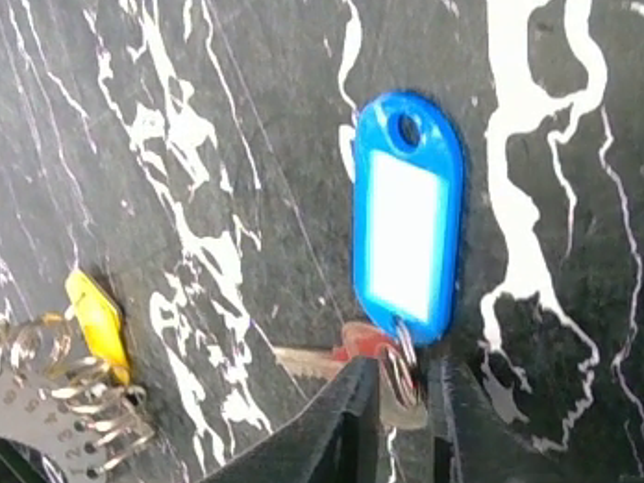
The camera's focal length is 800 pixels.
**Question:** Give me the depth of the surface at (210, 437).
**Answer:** Around 26.2 cm

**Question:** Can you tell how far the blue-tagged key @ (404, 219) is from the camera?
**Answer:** Around 13.9 cm

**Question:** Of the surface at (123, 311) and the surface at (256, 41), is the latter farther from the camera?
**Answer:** No

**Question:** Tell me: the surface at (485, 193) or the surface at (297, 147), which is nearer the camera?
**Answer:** The surface at (485, 193)

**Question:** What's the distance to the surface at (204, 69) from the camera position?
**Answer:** Around 17.7 cm

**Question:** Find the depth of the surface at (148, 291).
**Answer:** Around 25.1 cm

